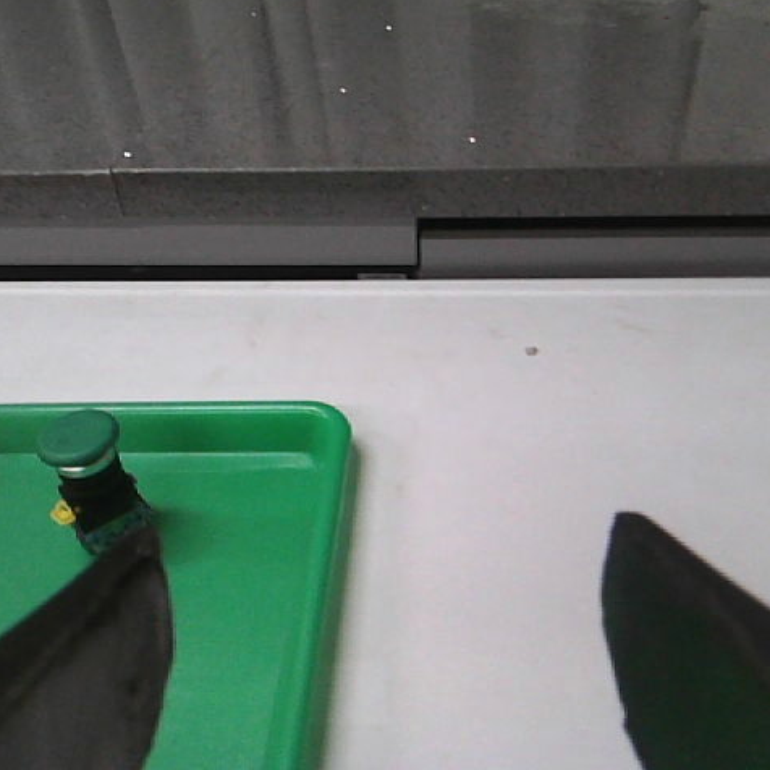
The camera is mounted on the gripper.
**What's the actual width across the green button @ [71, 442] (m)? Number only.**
0.037

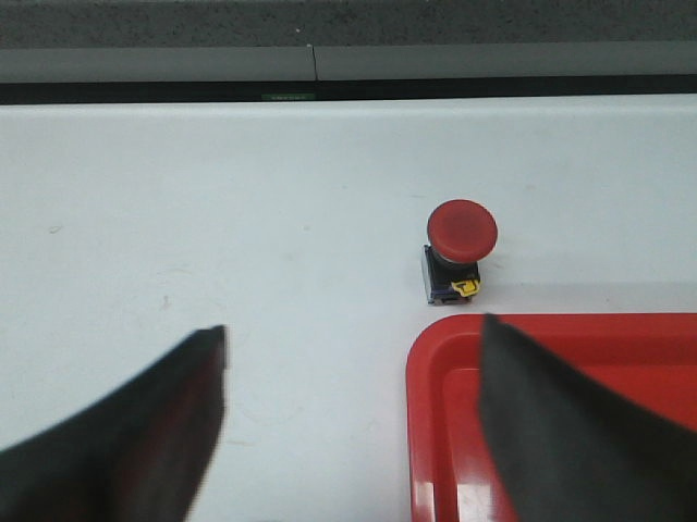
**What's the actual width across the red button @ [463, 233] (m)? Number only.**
0.036

